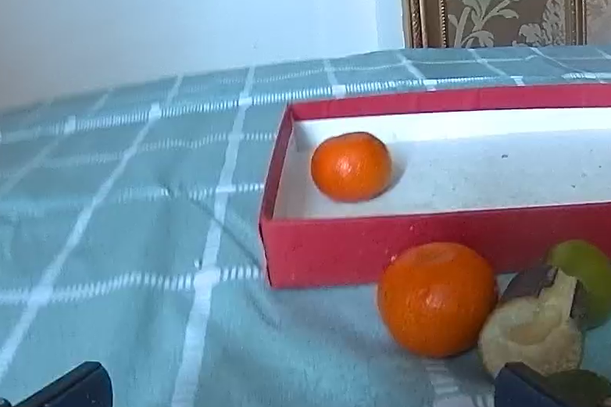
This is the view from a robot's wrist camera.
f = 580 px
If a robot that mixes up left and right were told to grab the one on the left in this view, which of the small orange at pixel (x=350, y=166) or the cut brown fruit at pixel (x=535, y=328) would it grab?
The cut brown fruit
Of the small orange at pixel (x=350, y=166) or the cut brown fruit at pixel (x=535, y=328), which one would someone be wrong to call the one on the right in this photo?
The small orange
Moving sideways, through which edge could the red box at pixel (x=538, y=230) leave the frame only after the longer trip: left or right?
Left
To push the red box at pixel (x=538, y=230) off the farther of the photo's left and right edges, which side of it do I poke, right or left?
Right
